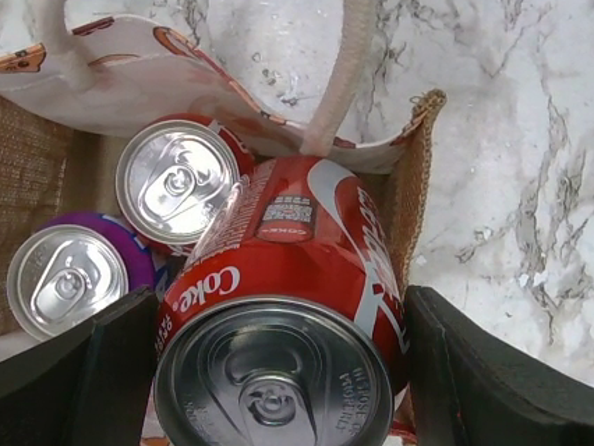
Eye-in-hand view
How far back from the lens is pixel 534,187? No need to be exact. It's 0.35 m away.
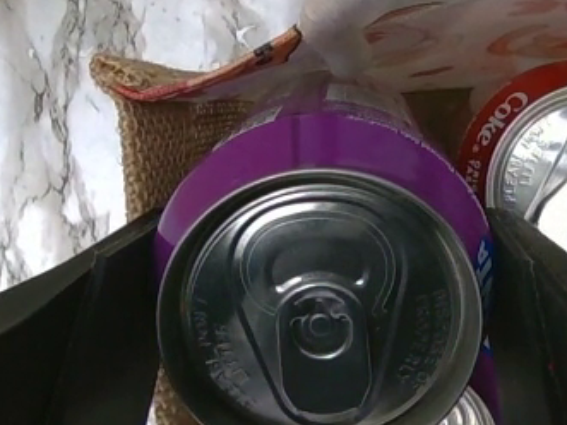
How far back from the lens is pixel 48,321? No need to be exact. It's 0.09 m away.
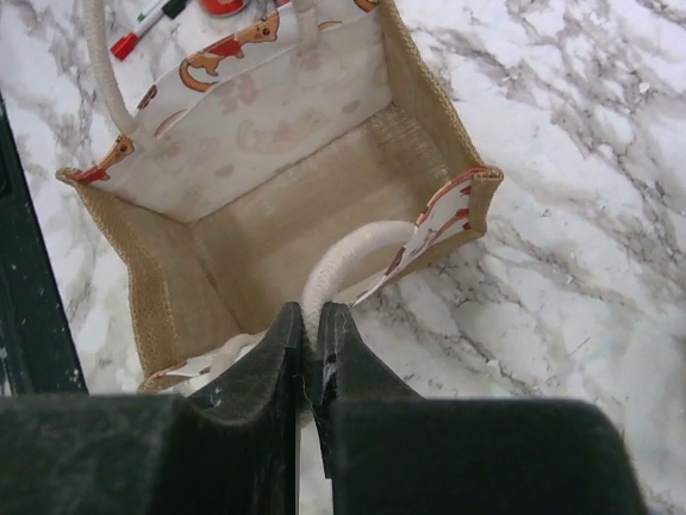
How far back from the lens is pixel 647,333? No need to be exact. It's 0.35 m away.
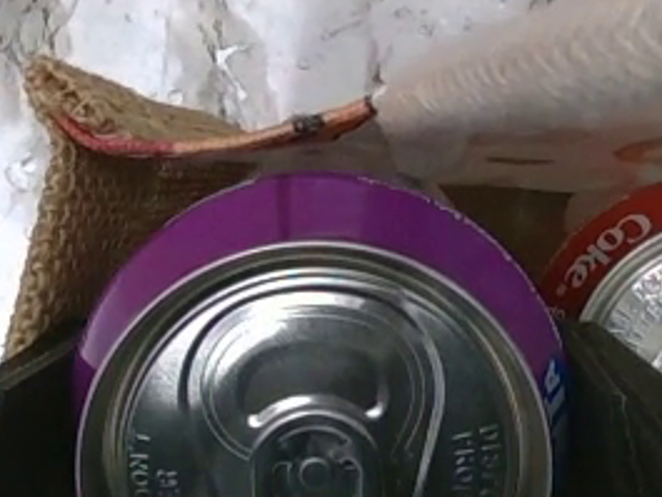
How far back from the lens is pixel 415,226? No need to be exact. It's 0.11 m away.
